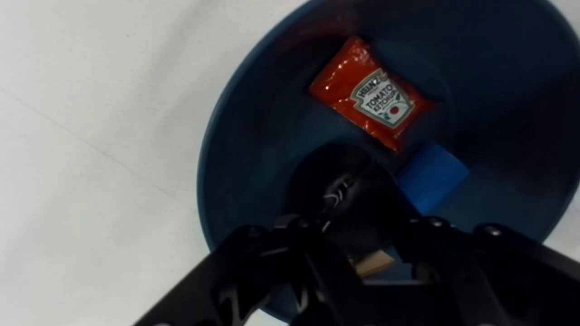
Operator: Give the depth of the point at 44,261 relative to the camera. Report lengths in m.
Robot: 0.211
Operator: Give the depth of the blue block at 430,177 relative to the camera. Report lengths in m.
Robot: 0.190
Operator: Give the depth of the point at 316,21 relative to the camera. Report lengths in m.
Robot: 0.123
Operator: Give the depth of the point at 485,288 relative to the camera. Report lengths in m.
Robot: 0.085
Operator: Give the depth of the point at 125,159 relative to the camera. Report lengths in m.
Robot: 0.189
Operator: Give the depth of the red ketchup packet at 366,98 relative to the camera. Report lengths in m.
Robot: 0.176
